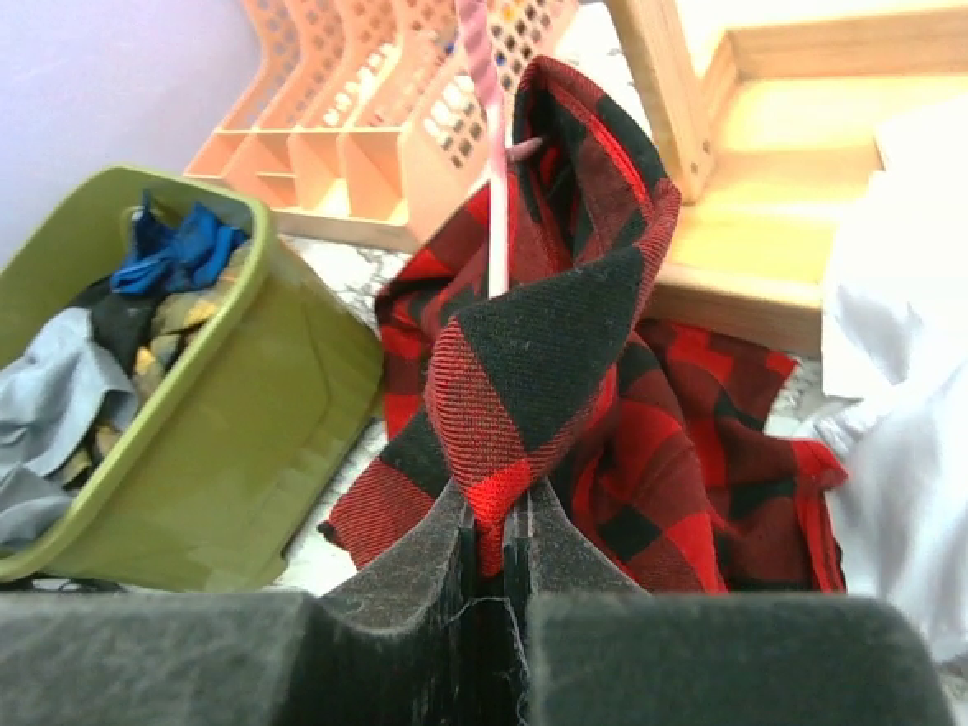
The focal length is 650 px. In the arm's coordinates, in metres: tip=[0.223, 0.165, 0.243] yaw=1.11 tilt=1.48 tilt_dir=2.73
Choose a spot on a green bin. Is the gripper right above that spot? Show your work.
Green bin: at (203, 493)
Spot straight below the gripper: (707, 648)
Offset right in the image ≈ -0.281 m
Offset up in the image ≈ 0.109 m
Image right, in the arm's axes = (cos(yaw), sin(yaw)) = (cos(1.11), sin(1.11)) = (0.445, 0.896)
Image up, in the arm's axes = (-sin(yaw), cos(yaw)) = (-0.896, 0.445)
Move = offset right × image right + offset up × image up = -0.281 × (0.445, 0.896) + 0.109 × (-0.896, 0.445) = (-0.223, -0.203) m
Goal = tip + move = (0.223, 0.165) + (-0.223, -0.203) = (0.000, -0.038) m
Length of the move = √((-0.223)² + (-0.203)²) = 0.302 m
Lined up (within 0.02 m)? 0.302 ≥ 0.02, so no
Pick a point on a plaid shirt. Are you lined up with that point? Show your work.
Plaid shirt: at (517, 387)
Spot straight below the gripper: (707, 648)
Offset right in the image ≈ 0.022 m, after correcting for the viewing angle (in raw pixels, the point is left of the landing spot)
Offset up in the image ≈ -0.001 m
Image right, in the arm's axes = (cos(yaw), sin(yaw)) = (cos(1.11), sin(1.11)) = (0.445, 0.896)
Image up, in the arm's axes = (-sin(yaw), cos(yaw)) = (-0.896, 0.445)
Move = offset right × image right + offset up × image up = 0.022 × (0.445, 0.896) + (-0.001) × (-0.896, 0.445) = (0.011, 0.019) m
Goal = tip + move = (0.223, 0.165) + (0.011, 0.019) = (0.234, 0.184) m
Length of the move = √(0.011² + 0.019²) = 0.022 m
Lined up (within 0.02 m)? 0.022 ≥ 0.02, so no
